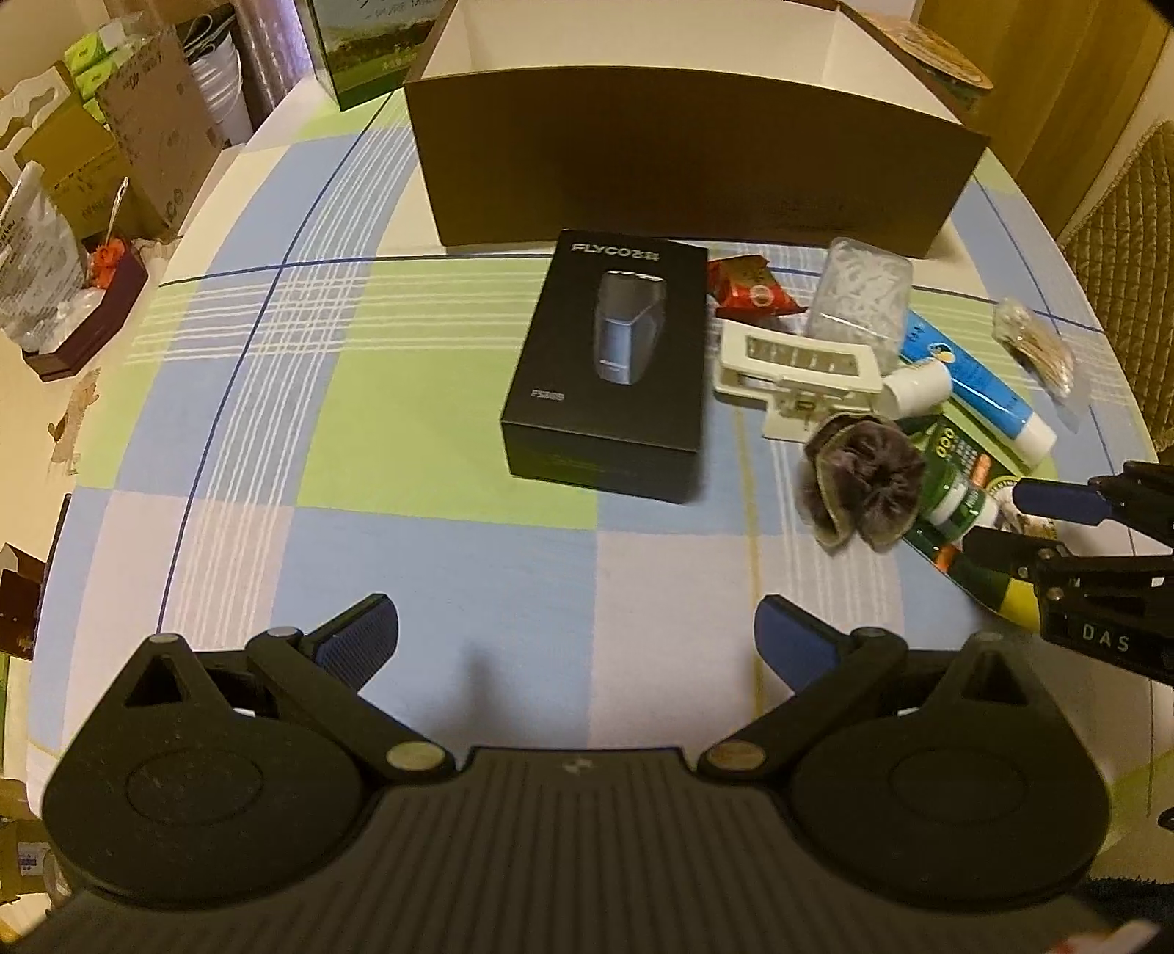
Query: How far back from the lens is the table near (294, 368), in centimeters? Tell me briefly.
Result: The table near (294, 368) has a depth from the camera of 28.0 cm.
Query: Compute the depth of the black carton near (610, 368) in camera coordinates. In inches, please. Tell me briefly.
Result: From the viewpoint of this photo, the black carton near (610, 368) is 8.7 in away.
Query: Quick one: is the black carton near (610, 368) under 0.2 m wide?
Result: Yes
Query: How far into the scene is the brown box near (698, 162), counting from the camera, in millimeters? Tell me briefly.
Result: The range from the camera to the brown box near (698, 162) is 261 mm.
